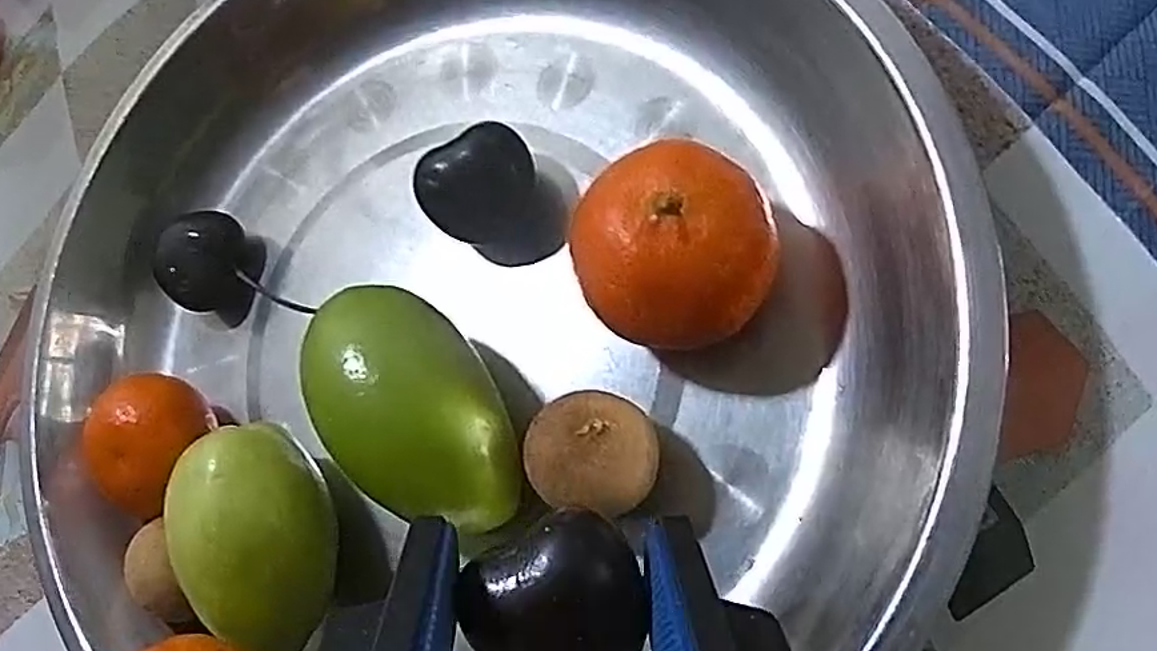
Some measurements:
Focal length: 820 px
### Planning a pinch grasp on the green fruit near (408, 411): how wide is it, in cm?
about 3.5 cm

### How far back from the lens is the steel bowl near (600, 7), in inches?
about 7.3 in

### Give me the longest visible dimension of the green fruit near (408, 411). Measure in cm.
about 5.3 cm

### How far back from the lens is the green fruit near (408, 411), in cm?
about 14.8 cm

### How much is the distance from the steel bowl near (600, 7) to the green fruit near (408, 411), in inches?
about 4.2 in

